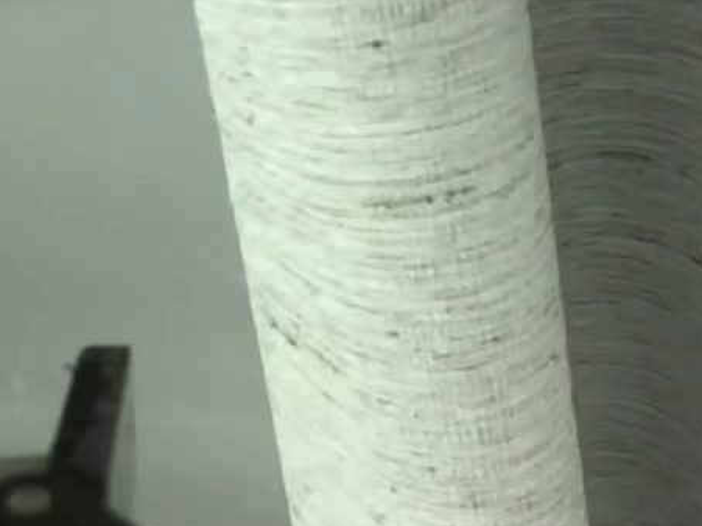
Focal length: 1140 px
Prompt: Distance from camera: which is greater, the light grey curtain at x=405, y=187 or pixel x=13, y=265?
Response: pixel x=13, y=265

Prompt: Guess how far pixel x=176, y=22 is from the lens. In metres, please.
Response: About 1.561m.

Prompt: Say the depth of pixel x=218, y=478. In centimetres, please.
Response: It's 188.3cm away.

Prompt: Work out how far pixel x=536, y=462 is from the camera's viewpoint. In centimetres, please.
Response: I'd estimate 22.4cm.

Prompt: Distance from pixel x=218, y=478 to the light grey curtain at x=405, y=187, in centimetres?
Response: About 173.6cm.

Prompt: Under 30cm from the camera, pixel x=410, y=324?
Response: Yes.

